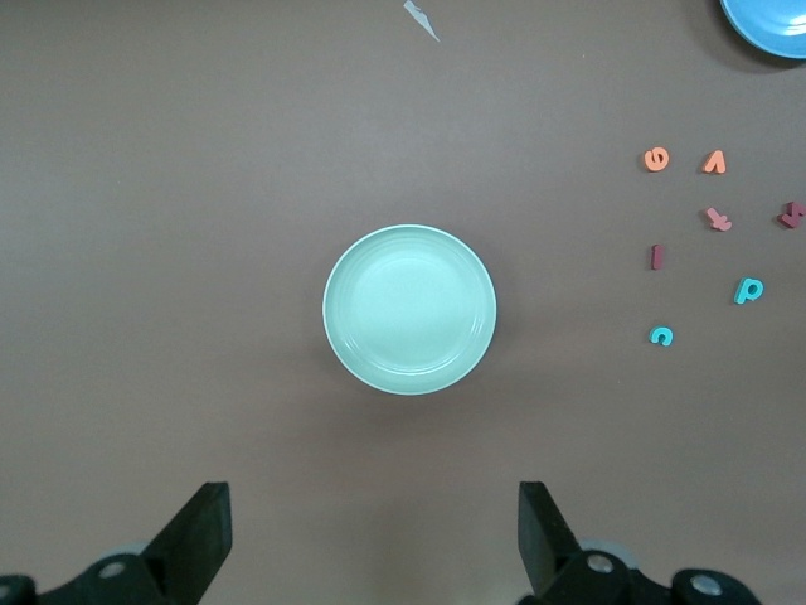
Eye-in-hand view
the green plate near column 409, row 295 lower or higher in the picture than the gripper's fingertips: higher
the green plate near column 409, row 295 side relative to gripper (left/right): right
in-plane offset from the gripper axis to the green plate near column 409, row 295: right by 1.3 cm / up by 4.1 cm
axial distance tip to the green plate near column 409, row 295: 41.2 cm
